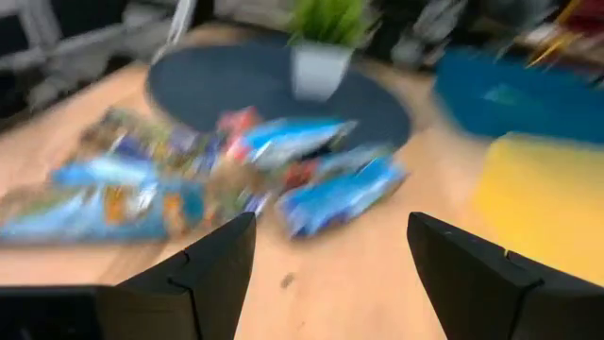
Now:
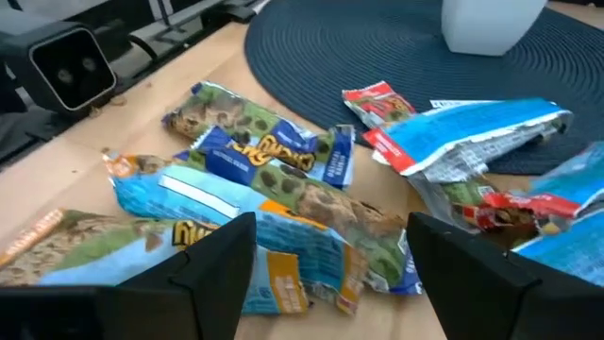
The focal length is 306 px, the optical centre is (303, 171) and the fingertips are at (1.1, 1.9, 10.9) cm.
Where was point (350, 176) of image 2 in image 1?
[216, 163]
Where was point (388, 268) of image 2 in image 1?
[236, 207]
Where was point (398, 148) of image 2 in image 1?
[249, 144]
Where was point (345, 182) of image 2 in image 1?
[213, 166]
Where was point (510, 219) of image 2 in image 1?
[305, 178]
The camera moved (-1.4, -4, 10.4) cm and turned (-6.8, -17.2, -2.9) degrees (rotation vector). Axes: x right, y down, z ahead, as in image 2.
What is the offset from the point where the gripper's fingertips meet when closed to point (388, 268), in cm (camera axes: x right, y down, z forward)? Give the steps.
In image 1: (236, 207)
Lens distortion: small
With the camera's turn undone = (236, 207) rotated by (6.8, 17.2, 2.9) degrees = (328, 169)
Parallax in y = 169 − 268 = -99 px
Pixels from centre = 169 − 171 = -2 px
Depth = (focal length × move down − pixels from centre × move ahead) / parallax = (306 × (-4) − (-2) × 10.4) / (-99) = (-1224 − (-20.8)) / (-99) = -1203.2 / (-99) = 12.2 cm
Right of the camera = (x − centre x) × depth / focal length = (388 − 303) × 12.2 / 306 = 3.4 cm
Down from the camera = (y − centre y) × depth / focal length = (268 − 171) × 12.2 / 306 = 3.9 cm
Offset = (right, down, depth) − fingertips = (3.4, 3.9, 12.2) − (1.1, 1.9, 10.9) = (2.3, 2.0, 1.3) cm
Between the fingers? no
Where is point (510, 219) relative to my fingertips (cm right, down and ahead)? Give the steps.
In image 1: (305, 178)
Lens distortion: small
With the camera's turn undone = (305, 178) rotated by (6.8, 17.2, 2.9) degrees = (401, 143)
Parallax in x = 401 − 510 = -109 px
Pixels from centre = 401 − 303 = 98 px
Depth = (focal length × move right − pixels from centre × move ahead) / parallax = (306 × (-1.4) − 98 × 10.4) / (-109) = (-428.4 − 1019.2) / (-109) = -1447.6 / (-109) = 13.3 cm
Right of the camera = (x − centre x) × depth / focal length = (510 − 303) × 13.3 / 306 = 9.0 cm
Down from the camera = (y − centre y) × depth / focal length = (219 − 171) × 13.3 / 306 = 2.1 cm
Offset = (right, down, depth) − fingertips = (9.0, 2.1, 13.3) − (1.1, 1.9, 10.9) = (7.9, 0.2, 2.4) cm
Between the fingers? no
